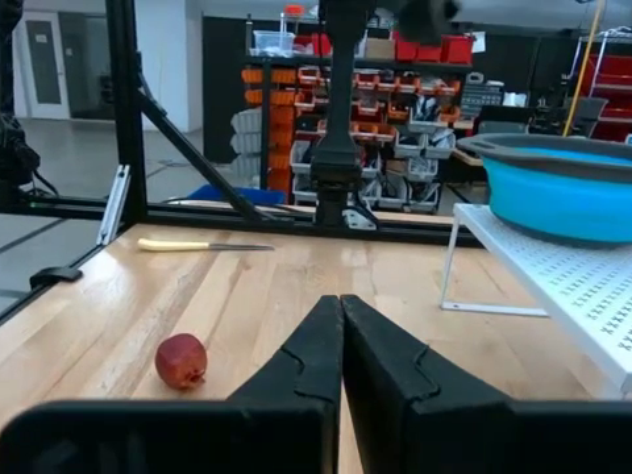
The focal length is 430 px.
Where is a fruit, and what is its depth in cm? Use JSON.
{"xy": [181, 353], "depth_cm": 36.6}
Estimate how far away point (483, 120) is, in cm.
216.3
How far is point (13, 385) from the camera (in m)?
0.371
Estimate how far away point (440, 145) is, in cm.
220.7
